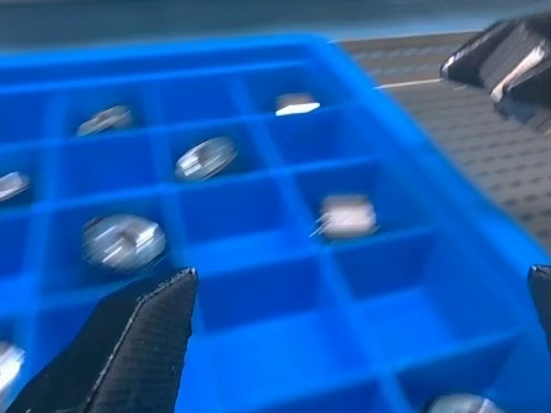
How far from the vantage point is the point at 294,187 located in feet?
0.74

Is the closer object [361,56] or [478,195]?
[478,195]

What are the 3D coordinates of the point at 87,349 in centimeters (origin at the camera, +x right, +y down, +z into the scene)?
(-2.6, 2.0, 6.9)

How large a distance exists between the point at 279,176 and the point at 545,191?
0.18 meters

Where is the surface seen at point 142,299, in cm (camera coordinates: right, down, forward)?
(-2.2, 1.5, 8.1)

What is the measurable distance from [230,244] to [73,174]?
88mm

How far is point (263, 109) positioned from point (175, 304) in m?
0.24

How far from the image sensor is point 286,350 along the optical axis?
0.18 meters

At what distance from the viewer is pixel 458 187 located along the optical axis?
0.20m

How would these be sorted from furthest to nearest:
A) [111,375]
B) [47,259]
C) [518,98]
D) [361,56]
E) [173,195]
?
[361,56] > [173,195] > [47,259] > [518,98] > [111,375]

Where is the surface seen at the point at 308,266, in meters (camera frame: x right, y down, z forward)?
(0.013, 0.023, 0.188)

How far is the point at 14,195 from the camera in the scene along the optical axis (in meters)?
0.23

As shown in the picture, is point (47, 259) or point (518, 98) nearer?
point (518, 98)

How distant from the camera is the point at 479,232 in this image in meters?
0.17

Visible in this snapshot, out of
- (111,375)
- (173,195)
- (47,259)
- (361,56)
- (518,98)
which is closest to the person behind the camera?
(111,375)

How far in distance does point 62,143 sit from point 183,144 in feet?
0.19

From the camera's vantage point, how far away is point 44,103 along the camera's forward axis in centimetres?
28.7

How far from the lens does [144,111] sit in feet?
0.98

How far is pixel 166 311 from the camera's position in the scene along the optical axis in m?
0.09

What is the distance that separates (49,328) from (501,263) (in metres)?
0.16

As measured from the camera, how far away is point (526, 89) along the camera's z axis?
14.5 cm

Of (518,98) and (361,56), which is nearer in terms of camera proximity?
(518,98)

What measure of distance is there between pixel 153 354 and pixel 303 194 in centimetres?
16.1
